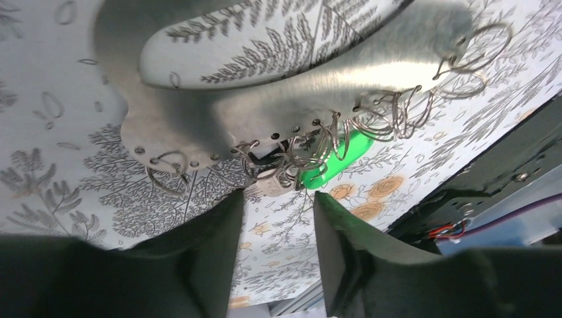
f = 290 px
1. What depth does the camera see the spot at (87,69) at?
Roughly 3.7 inches from the viewpoint.
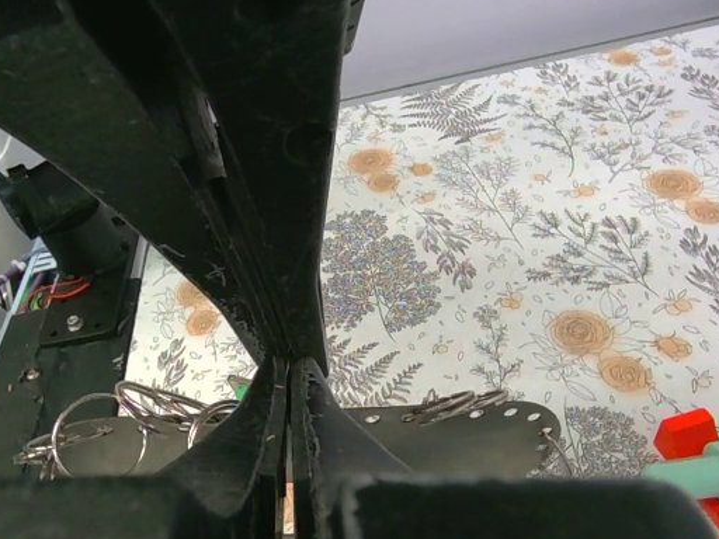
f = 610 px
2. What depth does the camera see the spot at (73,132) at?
Roughly 3.3 inches from the viewpoint.
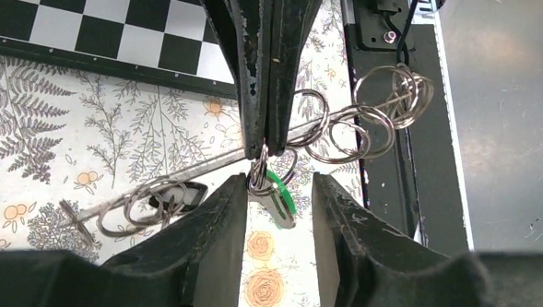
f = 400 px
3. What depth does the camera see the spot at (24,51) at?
Roughly 13.3 inches from the viewpoint.
